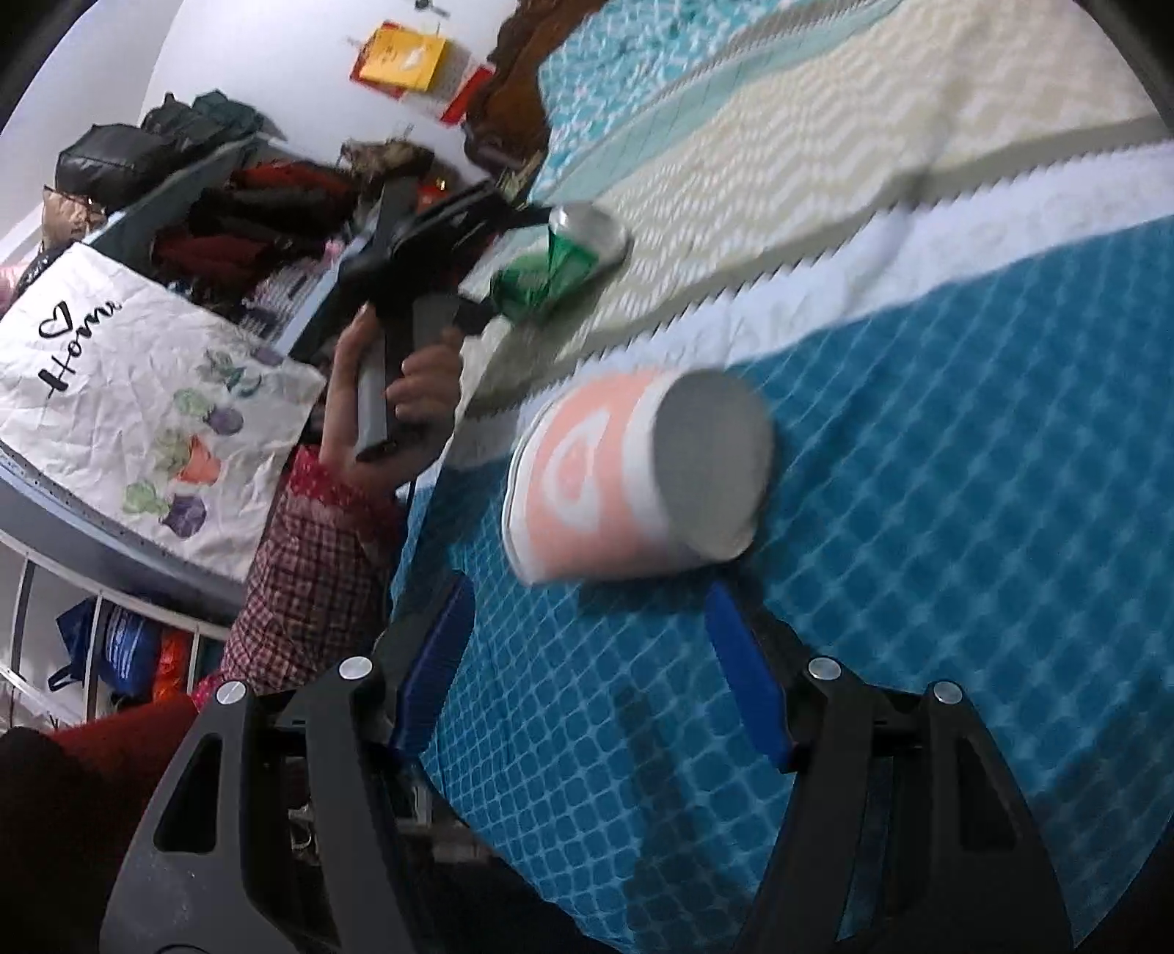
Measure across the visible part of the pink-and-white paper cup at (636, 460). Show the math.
Actual size: about 5.7 cm
Opposite edges: (631, 373), (643, 576)
Size in pixels = sqrt((643 - 631)^2 + (576 - 373)^2) = 203 px
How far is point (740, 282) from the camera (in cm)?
17.7
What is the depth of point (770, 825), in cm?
8.1
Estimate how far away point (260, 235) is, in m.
1.183
